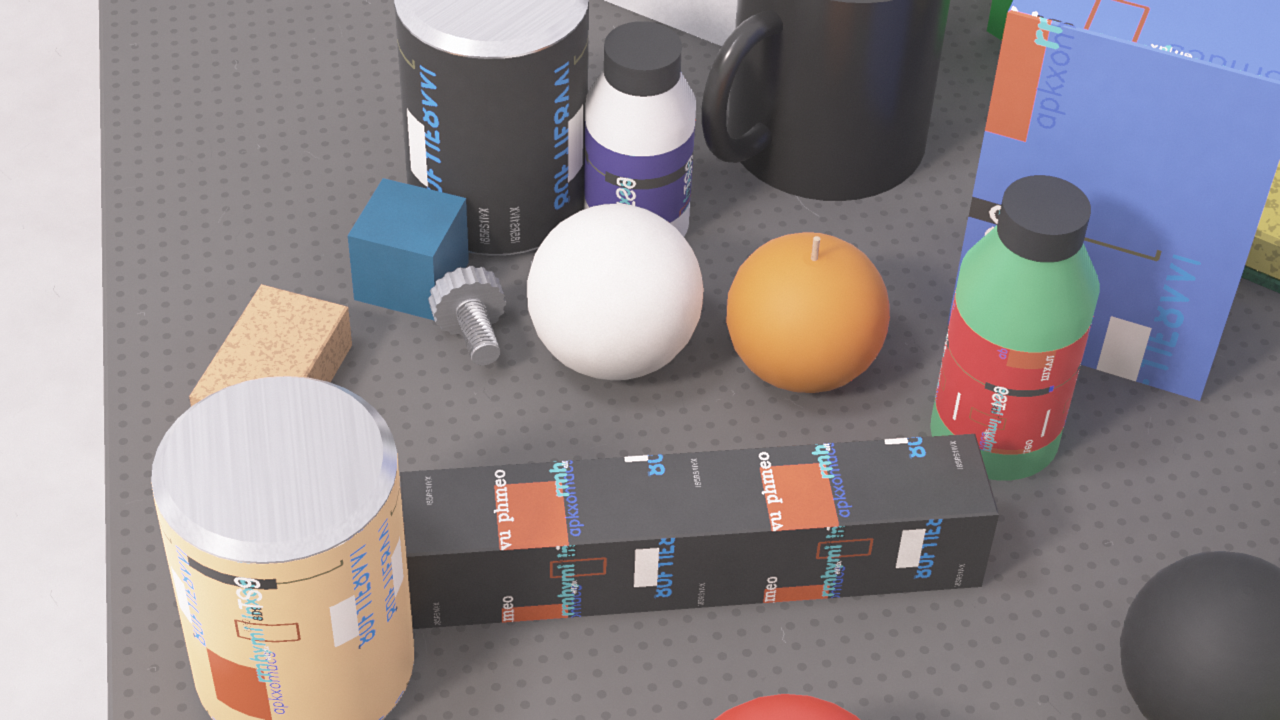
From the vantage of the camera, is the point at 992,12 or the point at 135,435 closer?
the point at 135,435

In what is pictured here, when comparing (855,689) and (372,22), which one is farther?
(372,22)

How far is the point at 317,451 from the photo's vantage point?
25.16 inches

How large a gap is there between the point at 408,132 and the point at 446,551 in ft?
0.671

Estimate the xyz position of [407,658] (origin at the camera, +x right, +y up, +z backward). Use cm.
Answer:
(-7.7, -9.9, -70.0)

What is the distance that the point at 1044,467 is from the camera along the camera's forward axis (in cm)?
78.7

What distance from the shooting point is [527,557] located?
70.6 centimetres

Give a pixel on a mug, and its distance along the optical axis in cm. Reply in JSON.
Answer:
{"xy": [826, 93], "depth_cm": 84.4}

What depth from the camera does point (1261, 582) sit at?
2.199 feet

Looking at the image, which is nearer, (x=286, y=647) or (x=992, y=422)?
(x=286, y=647)

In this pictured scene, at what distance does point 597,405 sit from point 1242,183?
9.82 inches

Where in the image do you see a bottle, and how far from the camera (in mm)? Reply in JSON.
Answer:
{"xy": [641, 125], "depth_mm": 812}

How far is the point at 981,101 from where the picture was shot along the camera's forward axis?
0.933 metres

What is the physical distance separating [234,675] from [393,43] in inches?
14.81

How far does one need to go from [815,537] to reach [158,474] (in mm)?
222

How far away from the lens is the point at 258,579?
621 millimetres

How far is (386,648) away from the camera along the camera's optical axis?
0.676 metres

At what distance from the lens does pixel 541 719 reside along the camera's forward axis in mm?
705

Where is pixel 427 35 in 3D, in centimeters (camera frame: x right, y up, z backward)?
(-7.9, 12.1, -78.2)
